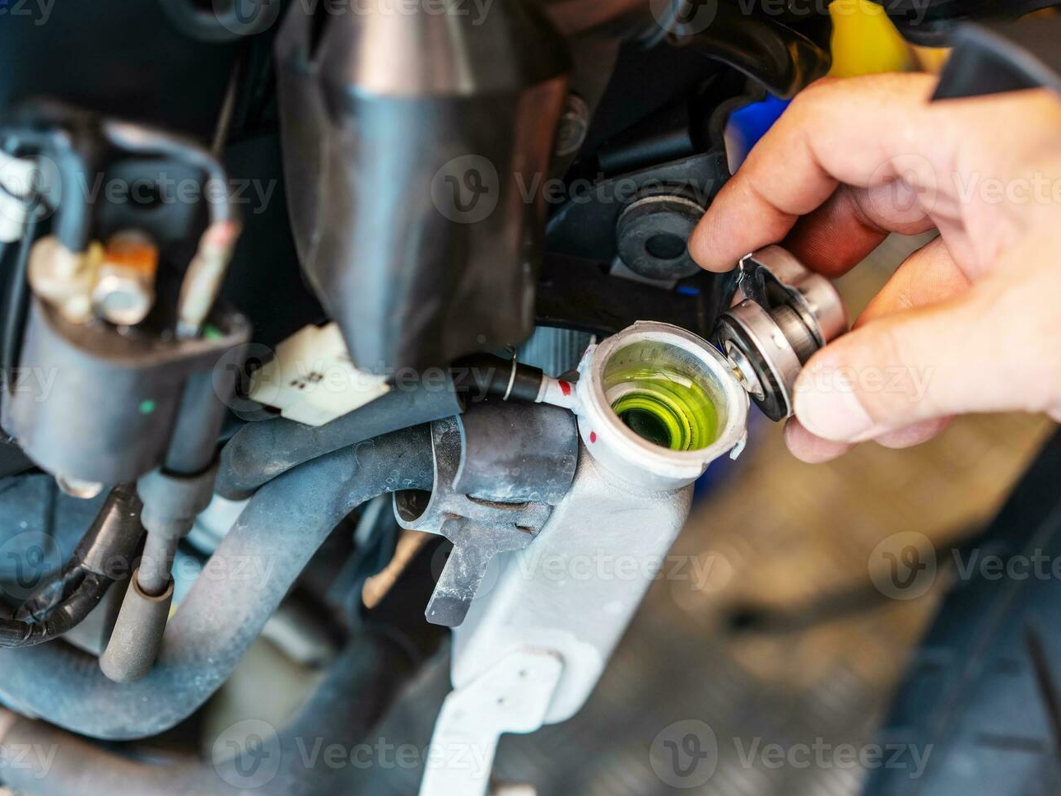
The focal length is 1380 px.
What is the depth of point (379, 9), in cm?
24.6
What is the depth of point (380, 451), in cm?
31.4
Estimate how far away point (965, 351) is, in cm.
30.2
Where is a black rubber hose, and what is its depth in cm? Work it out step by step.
Position in the image: (216, 598)
Edge pixels: (48, 721), (426, 435)
Size in the image = √((426 − 48)² + (721 − 435)²) = 474 px
Physical size ≈ 11.5 cm
Distance = focal length × physical size / size in the image = 1380 × 11.5 / 474 = 33.5 cm
